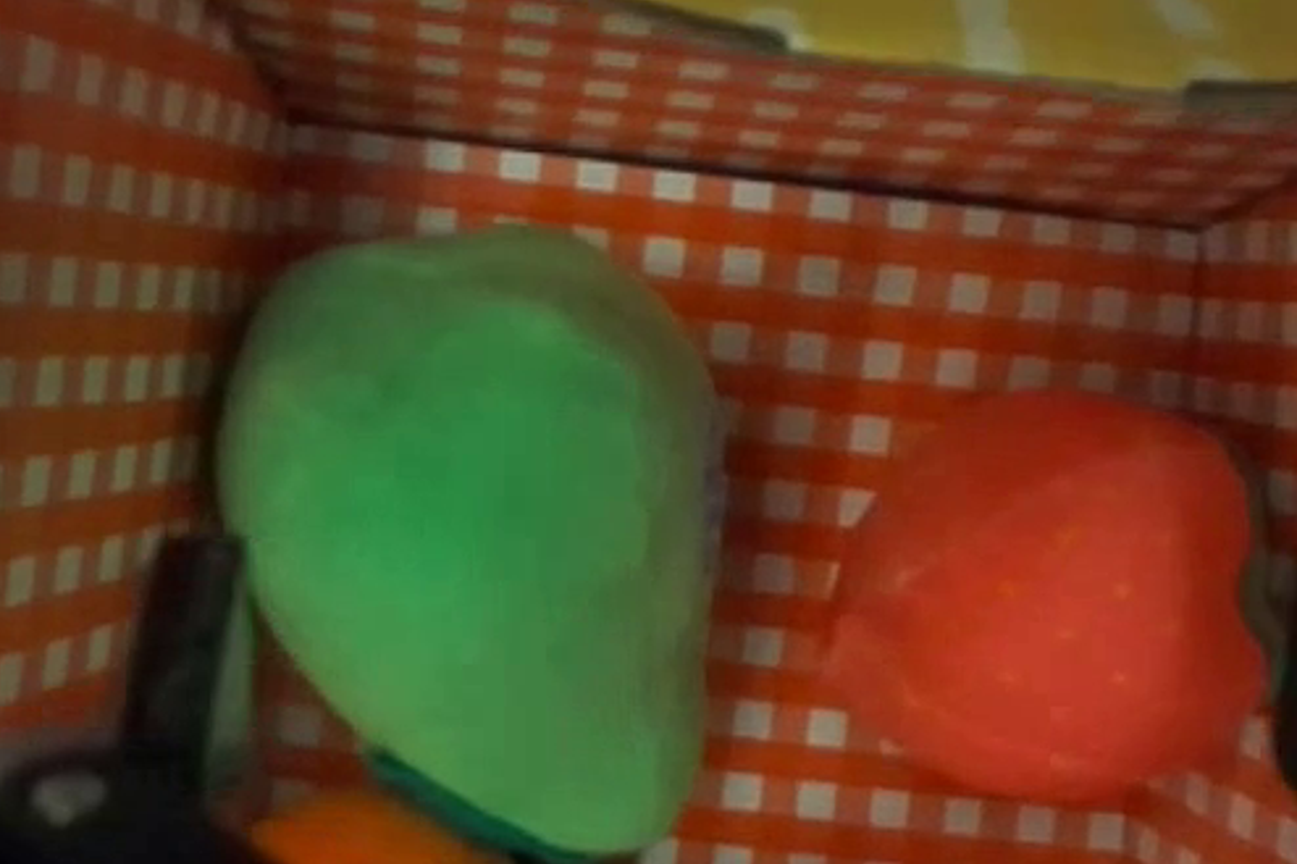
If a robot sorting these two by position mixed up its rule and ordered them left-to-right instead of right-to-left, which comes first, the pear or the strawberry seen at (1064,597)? the pear
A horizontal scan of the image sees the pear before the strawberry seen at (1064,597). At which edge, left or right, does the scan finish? right
